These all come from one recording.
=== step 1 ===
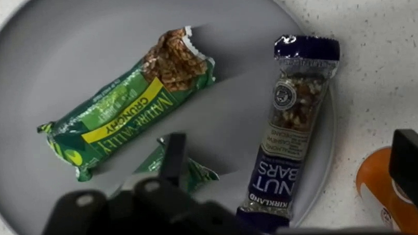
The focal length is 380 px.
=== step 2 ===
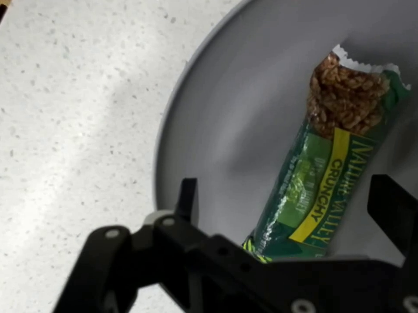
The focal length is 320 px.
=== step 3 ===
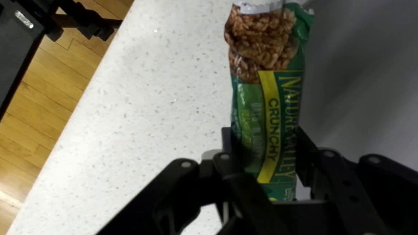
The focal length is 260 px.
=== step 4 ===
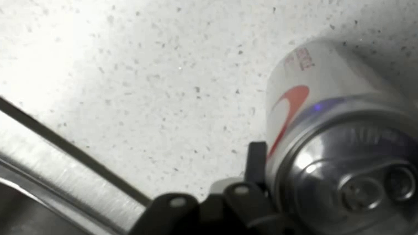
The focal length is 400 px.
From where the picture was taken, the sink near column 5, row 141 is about 24.8 centimeters away.
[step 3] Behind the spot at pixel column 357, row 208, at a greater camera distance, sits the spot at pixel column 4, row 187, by 125.6 centimeters.
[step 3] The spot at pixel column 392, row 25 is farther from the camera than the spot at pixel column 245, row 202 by 11.3 centimeters.
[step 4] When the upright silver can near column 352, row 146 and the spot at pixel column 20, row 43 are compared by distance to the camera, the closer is the upright silver can near column 352, row 146.
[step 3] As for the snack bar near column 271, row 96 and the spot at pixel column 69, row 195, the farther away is the spot at pixel column 69, row 195.
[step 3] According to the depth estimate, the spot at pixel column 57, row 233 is 28.6 centimeters from the camera.
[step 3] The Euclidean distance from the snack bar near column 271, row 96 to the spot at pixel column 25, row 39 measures 30.0 centimeters.
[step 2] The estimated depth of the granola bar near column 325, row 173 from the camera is 16.1 centimeters.
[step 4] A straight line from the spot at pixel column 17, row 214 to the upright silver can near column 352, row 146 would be 35.3 centimeters long.
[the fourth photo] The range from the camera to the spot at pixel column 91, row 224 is 26.6 centimeters.
